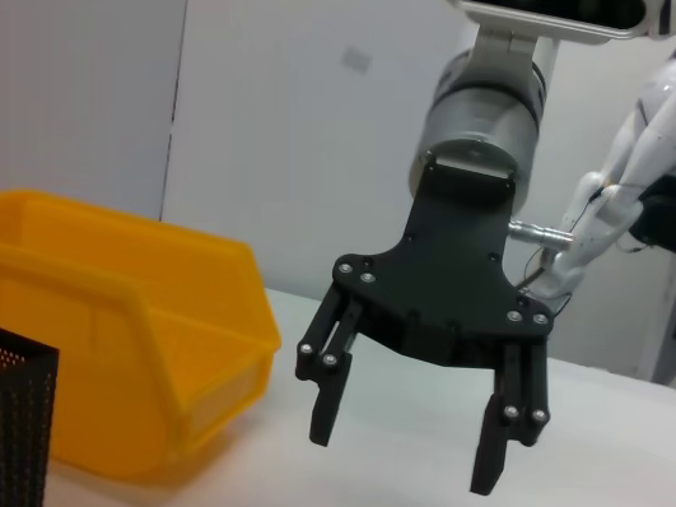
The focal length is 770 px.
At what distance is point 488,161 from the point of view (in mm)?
361

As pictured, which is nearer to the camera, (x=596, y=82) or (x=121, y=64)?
(x=121, y=64)

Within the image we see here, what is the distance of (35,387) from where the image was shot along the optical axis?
12.05 inches

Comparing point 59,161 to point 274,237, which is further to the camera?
point 274,237

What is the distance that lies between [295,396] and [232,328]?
102mm

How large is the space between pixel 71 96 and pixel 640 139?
5.264 ft

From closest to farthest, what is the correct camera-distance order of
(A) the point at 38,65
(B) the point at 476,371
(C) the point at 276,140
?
(A) the point at 38,65 → (B) the point at 476,371 → (C) the point at 276,140

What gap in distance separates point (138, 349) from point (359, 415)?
0.234 m

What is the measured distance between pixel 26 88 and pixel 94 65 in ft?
0.338

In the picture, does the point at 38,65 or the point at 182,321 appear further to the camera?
the point at 38,65

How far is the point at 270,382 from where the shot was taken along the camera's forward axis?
61.6 centimetres

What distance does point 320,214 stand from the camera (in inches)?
35.02

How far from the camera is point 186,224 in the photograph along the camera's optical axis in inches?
36.27

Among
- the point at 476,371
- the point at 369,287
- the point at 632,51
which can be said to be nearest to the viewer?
the point at 369,287

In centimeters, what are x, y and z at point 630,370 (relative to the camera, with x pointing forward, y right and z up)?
(242.9, 89.3, -35.8)

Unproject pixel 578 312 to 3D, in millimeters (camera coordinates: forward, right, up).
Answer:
(2422, 735, -182)

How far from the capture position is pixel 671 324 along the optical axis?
209.2 centimetres

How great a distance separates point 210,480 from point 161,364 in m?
0.097

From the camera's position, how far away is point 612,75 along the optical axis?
7.575 feet

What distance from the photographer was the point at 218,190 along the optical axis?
90.6cm

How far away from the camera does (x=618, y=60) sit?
2.297 metres

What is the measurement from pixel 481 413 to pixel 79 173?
42.5cm

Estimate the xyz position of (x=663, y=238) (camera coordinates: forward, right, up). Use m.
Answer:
(2.048, 0.834, 0.037)
